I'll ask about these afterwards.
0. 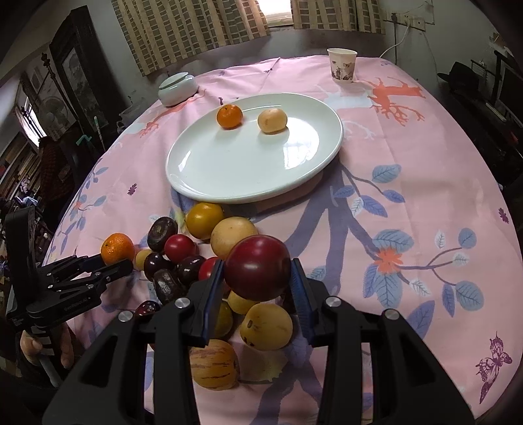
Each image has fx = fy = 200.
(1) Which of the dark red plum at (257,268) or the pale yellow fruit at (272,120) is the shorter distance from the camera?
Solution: dark red plum
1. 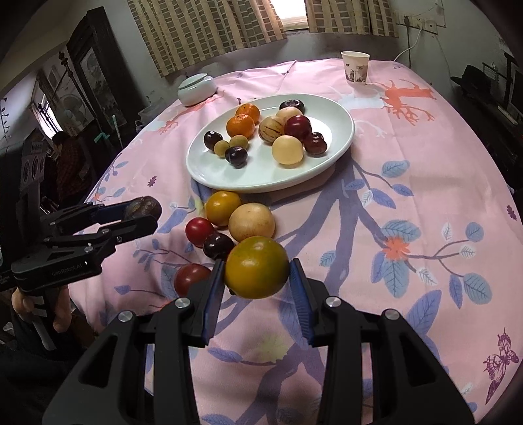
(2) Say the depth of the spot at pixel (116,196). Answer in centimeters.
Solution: 36.3
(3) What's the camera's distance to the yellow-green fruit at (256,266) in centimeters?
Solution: 10.6
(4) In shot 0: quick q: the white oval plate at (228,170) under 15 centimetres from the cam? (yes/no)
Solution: No
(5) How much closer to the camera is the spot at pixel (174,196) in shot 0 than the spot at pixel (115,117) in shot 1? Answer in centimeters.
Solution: 105.7
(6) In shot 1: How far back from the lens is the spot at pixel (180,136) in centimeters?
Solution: 43.5
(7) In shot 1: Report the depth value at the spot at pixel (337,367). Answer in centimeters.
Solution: 4.3
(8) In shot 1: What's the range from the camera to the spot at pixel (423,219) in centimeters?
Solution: 15.5
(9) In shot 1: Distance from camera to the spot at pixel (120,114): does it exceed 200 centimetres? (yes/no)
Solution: No
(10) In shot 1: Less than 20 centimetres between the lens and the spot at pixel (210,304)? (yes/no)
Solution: Yes
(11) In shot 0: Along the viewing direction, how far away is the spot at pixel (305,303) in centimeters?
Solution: 7.9
